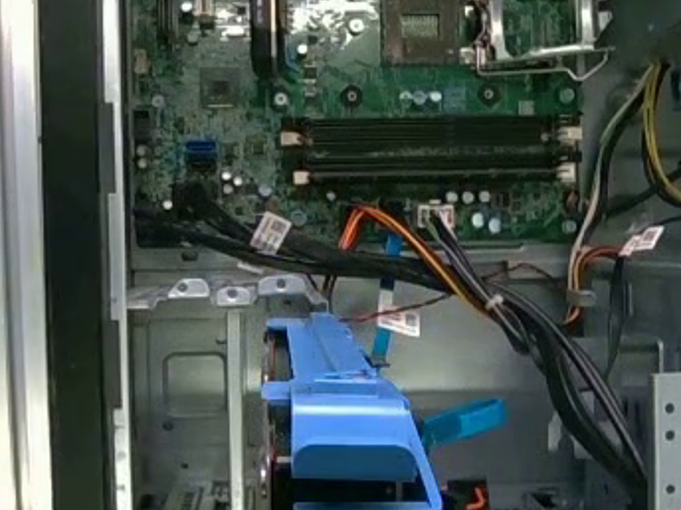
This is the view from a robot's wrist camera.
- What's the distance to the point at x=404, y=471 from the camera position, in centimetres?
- 11.3 cm.
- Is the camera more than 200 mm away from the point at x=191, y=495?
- Yes.
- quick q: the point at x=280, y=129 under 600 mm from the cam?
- Yes.
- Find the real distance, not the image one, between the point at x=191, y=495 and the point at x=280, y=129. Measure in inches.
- 7.9 in.
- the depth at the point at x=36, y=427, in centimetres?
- 43.3 cm.
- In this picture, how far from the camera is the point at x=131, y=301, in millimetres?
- 287 mm.
